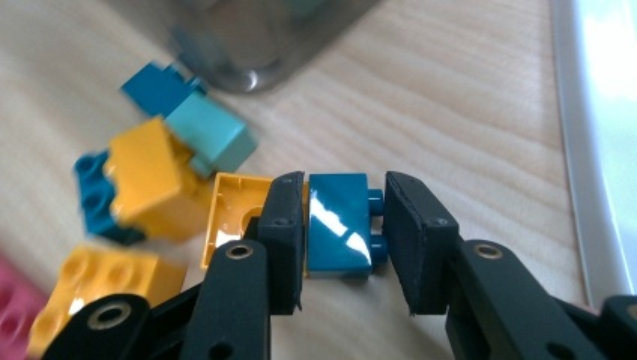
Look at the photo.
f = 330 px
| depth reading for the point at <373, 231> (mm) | 99 |
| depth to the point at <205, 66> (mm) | 130 |
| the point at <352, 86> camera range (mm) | 143 |
